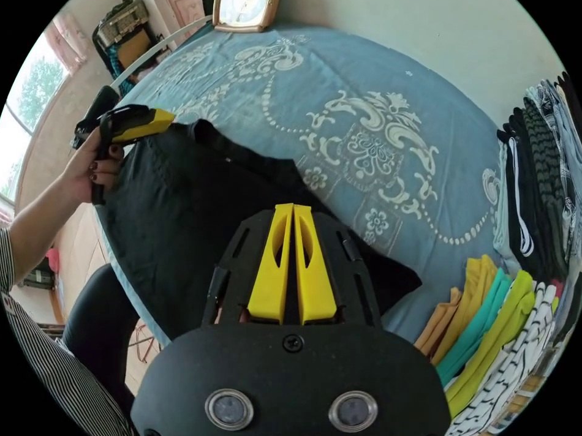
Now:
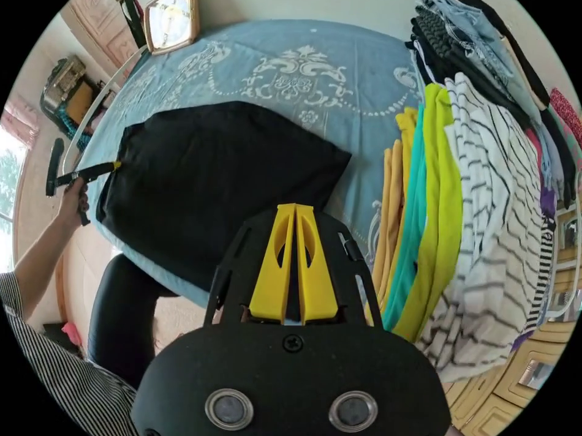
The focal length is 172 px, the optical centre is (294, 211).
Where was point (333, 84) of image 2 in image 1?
[420, 175]
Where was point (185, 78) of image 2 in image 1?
[237, 76]
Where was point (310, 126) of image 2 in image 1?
[374, 239]
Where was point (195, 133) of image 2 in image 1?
[222, 175]
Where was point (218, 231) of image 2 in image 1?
hidden
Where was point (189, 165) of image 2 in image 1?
[202, 225]
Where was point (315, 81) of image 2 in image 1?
[400, 160]
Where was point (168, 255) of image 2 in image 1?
[159, 318]
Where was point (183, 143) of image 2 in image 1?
[203, 184]
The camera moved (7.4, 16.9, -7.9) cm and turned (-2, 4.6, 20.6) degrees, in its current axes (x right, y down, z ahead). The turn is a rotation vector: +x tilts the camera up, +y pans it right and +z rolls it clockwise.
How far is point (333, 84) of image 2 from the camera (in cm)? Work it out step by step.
In image 1: (420, 175)
Lens distortion: too large to triangulate
Depth ≈ 36.1 cm
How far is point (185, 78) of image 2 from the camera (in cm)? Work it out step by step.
In image 1: (237, 76)
Lens distortion: too large to triangulate
Depth ≈ 43.2 cm
